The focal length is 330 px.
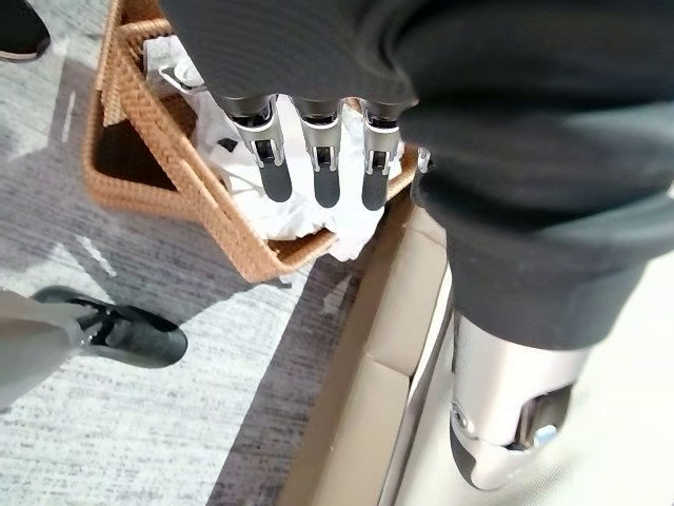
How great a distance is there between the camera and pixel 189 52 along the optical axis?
7.8cm

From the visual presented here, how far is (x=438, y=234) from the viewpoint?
1.665 ft

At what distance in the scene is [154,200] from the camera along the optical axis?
0.432 meters

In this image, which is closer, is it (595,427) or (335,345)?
(595,427)

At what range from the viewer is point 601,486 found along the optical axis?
339mm

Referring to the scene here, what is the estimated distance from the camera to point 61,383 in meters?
0.429

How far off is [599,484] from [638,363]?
143mm

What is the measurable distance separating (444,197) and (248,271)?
14.93 inches

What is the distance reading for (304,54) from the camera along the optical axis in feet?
0.218

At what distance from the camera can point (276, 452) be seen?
0.564m

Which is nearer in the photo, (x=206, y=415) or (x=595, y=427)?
(x=595, y=427)

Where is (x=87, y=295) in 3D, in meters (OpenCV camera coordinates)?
(-0.348, 0.031, 0.449)

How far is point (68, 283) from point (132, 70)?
0.955ft

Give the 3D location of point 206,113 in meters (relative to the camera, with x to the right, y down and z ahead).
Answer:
(-0.155, -0.178, 0.373)

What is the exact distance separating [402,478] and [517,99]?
0.440 meters

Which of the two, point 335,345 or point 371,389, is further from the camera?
point 335,345

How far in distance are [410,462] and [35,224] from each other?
55.7 cm

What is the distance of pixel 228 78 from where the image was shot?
0.268 feet

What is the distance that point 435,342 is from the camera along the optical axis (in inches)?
18.05

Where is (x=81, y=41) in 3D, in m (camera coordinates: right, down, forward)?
(-0.379, -0.331, 0.471)

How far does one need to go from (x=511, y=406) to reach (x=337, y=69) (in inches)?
3.21
